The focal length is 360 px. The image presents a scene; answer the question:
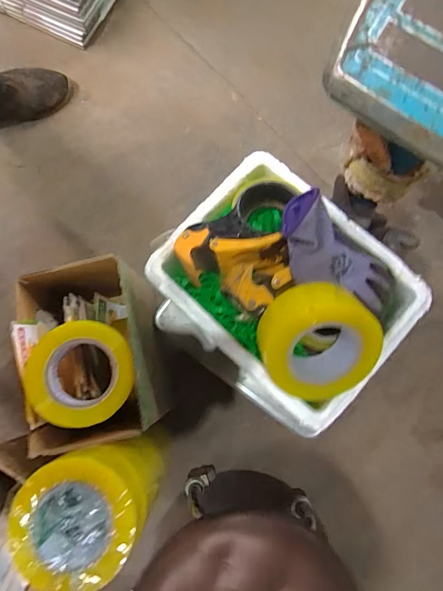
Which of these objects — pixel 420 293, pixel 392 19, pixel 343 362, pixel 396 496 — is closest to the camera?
pixel 392 19

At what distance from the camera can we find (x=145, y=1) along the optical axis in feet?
2.67

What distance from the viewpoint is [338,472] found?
0.64 meters

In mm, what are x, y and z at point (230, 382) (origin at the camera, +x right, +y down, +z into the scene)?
(15, 143, 589)

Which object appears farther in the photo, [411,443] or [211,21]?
[211,21]

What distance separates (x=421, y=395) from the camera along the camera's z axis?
0.68m

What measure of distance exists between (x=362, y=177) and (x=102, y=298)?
1.435 ft

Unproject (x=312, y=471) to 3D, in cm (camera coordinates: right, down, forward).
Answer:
(16.4, 31.6, 64.7)

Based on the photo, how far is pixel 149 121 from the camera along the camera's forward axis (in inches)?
30.57

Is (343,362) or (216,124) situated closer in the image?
(343,362)

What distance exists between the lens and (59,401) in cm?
43.5

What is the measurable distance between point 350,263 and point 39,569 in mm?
460

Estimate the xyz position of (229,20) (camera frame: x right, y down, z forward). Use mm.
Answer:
(20, -633, 828)

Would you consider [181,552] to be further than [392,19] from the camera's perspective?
Yes

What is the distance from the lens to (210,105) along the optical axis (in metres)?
0.78

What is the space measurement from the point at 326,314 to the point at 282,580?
1.166 ft

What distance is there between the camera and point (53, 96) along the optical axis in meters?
0.74

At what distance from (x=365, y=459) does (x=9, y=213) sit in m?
0.84

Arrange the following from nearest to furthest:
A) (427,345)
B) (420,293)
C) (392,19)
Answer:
(392,19) → (420,293) → (427,345)

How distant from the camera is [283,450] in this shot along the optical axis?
65.8 cm

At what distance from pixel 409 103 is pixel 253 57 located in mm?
599

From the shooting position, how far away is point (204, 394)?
68.1cm

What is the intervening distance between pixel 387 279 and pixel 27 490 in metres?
0.46
